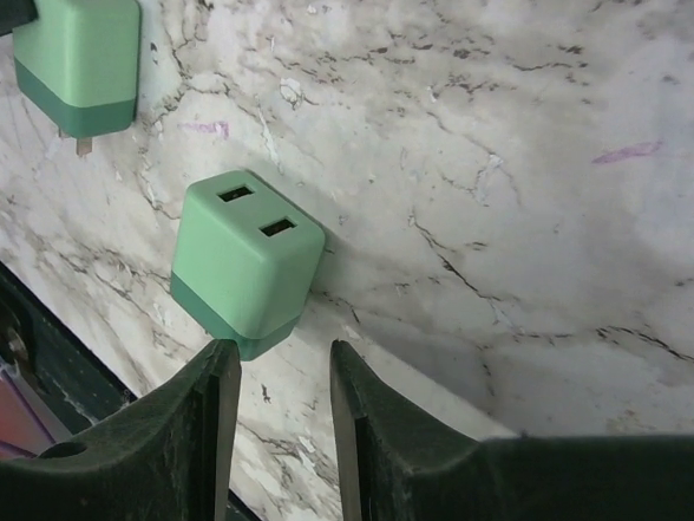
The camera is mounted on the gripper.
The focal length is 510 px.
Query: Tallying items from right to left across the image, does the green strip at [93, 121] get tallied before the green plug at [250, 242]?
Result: No
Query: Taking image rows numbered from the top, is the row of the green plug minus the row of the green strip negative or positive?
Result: Positive
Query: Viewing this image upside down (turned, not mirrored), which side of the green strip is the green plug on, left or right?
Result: Left
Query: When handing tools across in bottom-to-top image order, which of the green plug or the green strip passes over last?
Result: The green strip
